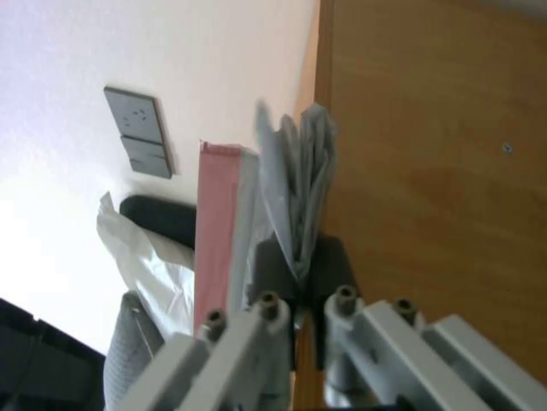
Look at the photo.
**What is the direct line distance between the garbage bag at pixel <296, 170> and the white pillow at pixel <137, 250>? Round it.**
It's about 0.71 meters.

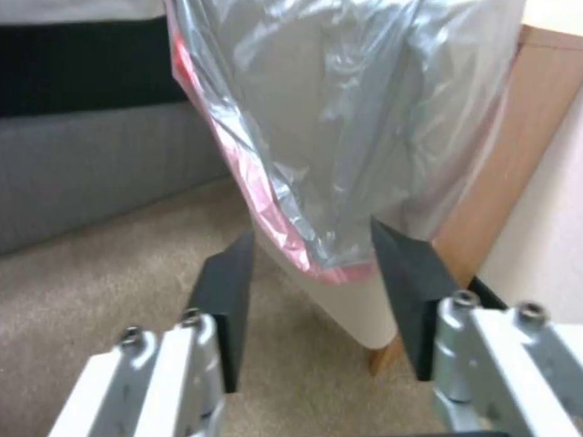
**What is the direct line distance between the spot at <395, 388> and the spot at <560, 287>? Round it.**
It's about 0.36 meters.

